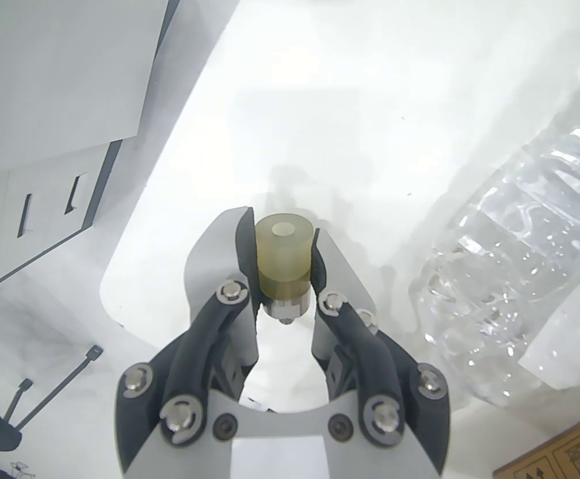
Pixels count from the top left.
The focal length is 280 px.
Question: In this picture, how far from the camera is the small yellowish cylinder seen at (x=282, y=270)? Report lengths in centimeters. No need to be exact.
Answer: about 12 centimeters

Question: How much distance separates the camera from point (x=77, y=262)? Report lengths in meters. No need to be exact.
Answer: about 0.95 meters

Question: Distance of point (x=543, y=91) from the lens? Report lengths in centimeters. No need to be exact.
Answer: about 10 centimeters

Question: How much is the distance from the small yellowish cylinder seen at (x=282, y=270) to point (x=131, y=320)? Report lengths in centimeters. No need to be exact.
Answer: about 13 centimeters

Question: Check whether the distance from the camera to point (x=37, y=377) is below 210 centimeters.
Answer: yes

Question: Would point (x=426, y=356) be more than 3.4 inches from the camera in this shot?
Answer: yes

